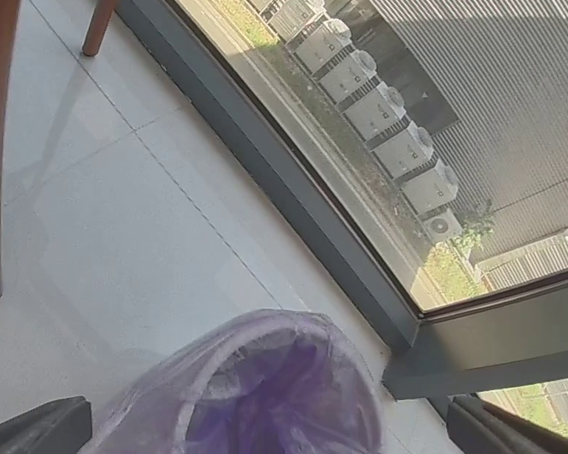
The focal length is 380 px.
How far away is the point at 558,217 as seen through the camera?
0.560 m

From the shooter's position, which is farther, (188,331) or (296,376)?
(188,331)

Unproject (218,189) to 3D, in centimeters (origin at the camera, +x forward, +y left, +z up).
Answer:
(62.8, 10.8, 6.3)

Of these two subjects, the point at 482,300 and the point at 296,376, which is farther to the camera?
the point at 482,300

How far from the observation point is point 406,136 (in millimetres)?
622

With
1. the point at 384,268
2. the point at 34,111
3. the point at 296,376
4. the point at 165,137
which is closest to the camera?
the point at 296,376

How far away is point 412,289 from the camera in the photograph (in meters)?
0.770

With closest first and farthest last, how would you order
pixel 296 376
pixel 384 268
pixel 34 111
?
pixel 296 376
pixel 34 111
pixel 384 268

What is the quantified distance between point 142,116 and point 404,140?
43.5 cm

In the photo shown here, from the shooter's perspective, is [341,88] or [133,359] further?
[341,88]

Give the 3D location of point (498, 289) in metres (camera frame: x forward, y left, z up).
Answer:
(0.670, -0.405, -0.117)

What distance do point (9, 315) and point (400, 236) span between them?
0.650 m

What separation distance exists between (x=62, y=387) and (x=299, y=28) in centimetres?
63.3

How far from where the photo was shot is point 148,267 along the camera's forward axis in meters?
0.502

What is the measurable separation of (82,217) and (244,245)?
261 mm

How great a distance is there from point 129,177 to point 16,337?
0.884 ft

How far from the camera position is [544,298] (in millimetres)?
558

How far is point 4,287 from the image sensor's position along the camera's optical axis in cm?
37.1

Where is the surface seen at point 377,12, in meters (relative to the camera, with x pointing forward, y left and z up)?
(0.532, -0.147, 0.326)

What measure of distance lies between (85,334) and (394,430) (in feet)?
1.999

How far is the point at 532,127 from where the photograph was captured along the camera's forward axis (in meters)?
0.510

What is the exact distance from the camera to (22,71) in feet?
1.517

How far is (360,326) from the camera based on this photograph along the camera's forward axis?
74.1 cm
